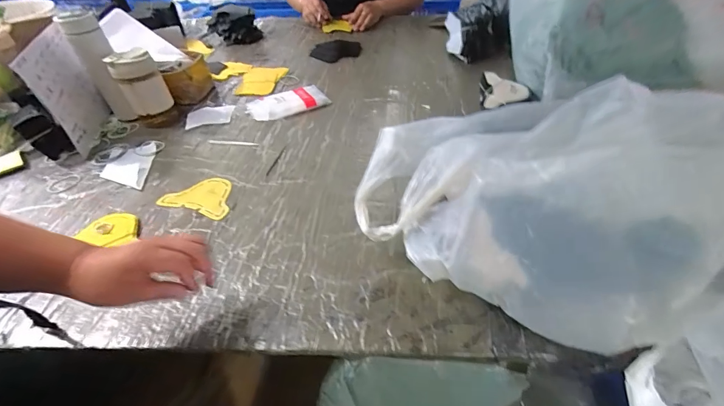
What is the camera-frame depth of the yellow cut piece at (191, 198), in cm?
62.4
